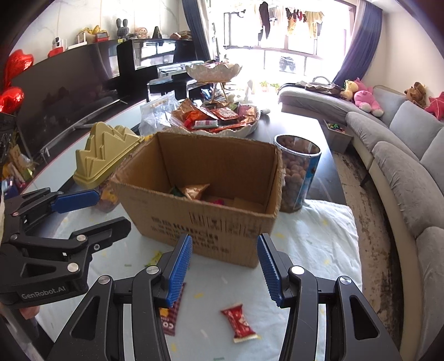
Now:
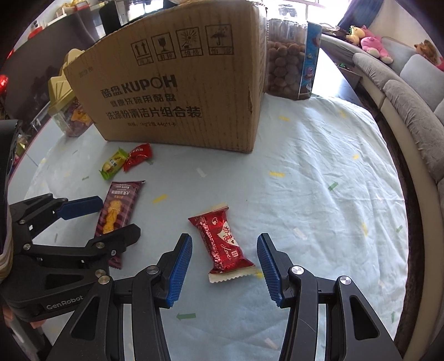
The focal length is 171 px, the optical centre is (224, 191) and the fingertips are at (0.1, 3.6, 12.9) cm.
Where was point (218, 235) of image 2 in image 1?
[238, 321]
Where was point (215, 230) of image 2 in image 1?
[236, 318]
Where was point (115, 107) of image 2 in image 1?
[161, 228]
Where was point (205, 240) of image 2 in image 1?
[230, 323]
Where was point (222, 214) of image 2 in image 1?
[240, 309]
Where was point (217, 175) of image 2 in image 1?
[234, 282]
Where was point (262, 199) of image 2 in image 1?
[261, 298]
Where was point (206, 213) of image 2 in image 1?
[230, 308]
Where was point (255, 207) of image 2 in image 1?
[257, 303]
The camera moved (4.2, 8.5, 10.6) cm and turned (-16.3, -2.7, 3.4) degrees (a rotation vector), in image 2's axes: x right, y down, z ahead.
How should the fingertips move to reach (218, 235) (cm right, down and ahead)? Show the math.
Match in image 1: (238, 321)
Lens distortion: too large to triangulate
Depth ≈ 11.8 cm
Right of the camera = (x − centre x) × depth ÷ focal length = (218 − 224) × 11.8 ÷ 171 = -0.4 cm
Down from the camera = (y − centre y) × depth ÷ focal length = (235 − 191) × 11.8 ÷ 171 = 3.0 cm
Offset = (right, down, depth) − fingertips = (-0.4, 3.0, 11.8) − (0.1, 3.6, 12.9) = (-0.5, -0.6, -1.1) cm
Would closing now pinch that exact spot? yes
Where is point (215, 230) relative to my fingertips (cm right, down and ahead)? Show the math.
Match in image 1: (236, 318)
Lens distortion: too large to triangulate
Depth ≈ 12.0 cm
Right of the camera = (x − centre x) × depth ÷ focal length = (215 − 224) × 12.0 ÷ 171 = -0.6 cm
Down from the camera = (y − centre y) × depth ÷ focal length = (230 − 191) × 12.0 ÷ 171 = 2.7 cm
Offset = (right, down, depth) − fingertips = (-0.6, 2.7, 12.0) − (0.1, 3.6, 12.9) = (-0.7, -0.9, -0.9) cm
Would closing now pinch that exact spot? maybe
